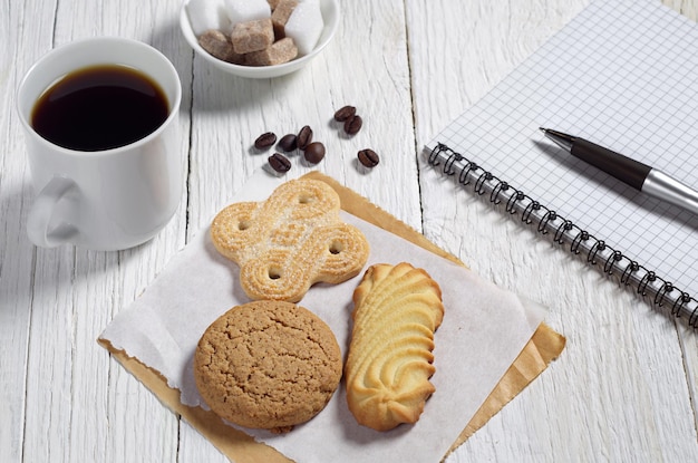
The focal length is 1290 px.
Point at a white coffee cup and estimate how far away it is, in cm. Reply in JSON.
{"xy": [104, 175], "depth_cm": 58.1}
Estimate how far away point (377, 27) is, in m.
0.76
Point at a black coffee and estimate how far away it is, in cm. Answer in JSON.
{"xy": [99, 108], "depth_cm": 60.4}
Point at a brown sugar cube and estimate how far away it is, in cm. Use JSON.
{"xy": [273, 54], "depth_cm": 69.3}
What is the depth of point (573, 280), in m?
0.64
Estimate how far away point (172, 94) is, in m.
0.61
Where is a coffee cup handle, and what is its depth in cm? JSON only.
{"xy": [47, 214], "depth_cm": 57.4}
